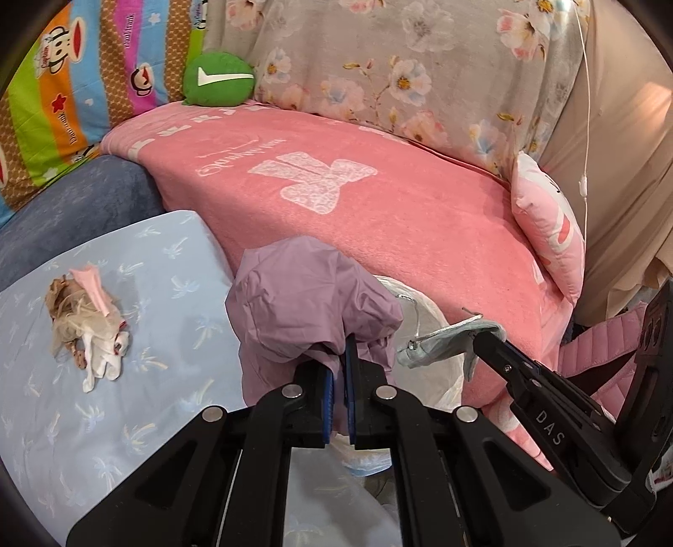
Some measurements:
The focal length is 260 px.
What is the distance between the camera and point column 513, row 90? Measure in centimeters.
~54.1 cm
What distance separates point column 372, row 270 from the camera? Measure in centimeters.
~40.5 cm
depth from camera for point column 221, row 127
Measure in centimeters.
~67.0 cm
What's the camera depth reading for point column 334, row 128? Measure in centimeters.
~80.0 cm
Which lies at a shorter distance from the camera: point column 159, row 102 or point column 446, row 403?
point column 446, row 403
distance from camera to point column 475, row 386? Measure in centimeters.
~41.7 cm
